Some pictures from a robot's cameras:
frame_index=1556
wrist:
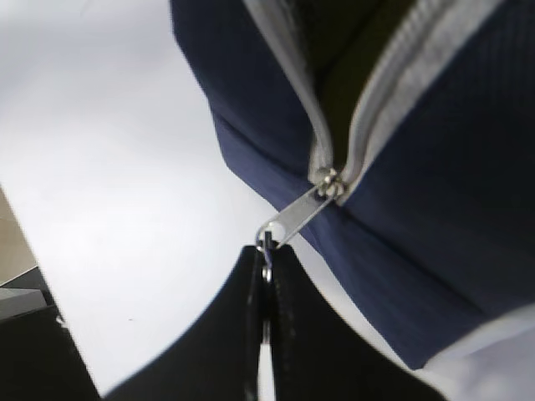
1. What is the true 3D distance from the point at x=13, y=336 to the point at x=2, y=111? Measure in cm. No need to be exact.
46 cm
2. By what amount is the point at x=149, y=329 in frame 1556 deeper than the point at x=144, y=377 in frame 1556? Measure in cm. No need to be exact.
15 cm
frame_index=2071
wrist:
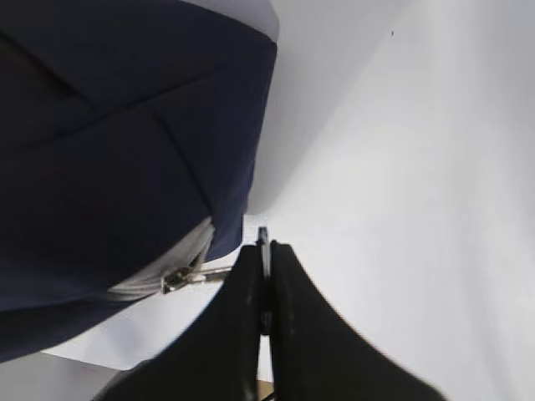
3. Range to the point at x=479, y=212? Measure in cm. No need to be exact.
22 cm
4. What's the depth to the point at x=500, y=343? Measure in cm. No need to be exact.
24 cm
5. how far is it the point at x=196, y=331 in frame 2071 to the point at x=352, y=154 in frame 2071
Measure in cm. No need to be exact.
18 cm
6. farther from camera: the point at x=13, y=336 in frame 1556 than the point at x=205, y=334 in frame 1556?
yep
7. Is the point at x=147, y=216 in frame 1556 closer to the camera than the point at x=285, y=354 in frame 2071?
nope
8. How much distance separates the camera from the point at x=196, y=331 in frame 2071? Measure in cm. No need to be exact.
7 cm
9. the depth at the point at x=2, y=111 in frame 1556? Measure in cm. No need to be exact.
25 cm
